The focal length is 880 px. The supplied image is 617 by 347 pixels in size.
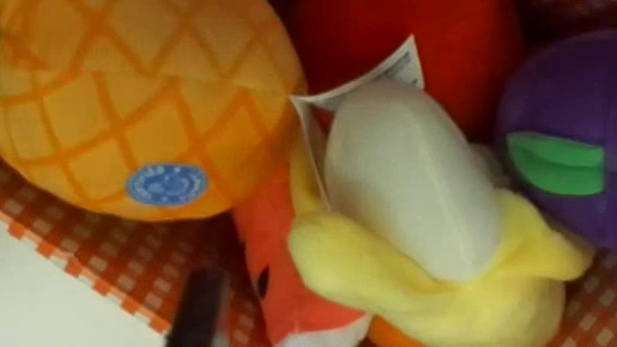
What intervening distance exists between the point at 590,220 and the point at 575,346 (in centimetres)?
5.9

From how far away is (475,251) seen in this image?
243 mm

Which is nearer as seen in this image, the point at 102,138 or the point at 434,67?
the point at 102,138

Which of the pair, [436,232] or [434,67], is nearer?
[436,232]

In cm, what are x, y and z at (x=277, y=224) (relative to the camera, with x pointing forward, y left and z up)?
(30.1, 1.1, -1.8)

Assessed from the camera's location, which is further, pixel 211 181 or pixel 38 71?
pixel 211 181

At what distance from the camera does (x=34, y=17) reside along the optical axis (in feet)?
0.772

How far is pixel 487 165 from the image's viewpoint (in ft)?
0.921

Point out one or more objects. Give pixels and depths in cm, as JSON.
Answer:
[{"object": "banana", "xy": [413, 186], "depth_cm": 23.8}, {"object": "pineapple plush", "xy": [144, 77], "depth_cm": 23.5}]

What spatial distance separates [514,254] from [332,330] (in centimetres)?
6.6

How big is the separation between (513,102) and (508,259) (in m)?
0.051

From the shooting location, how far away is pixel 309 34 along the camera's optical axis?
0.962ft

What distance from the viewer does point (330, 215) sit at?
0.240 meters

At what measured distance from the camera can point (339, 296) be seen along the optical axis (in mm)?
243

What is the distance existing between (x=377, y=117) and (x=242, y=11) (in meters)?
0.052

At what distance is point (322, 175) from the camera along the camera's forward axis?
0.261m

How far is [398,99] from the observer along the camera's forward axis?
24.2 cm

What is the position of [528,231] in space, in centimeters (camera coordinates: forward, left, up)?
(25.6, -6.4, -1.7)
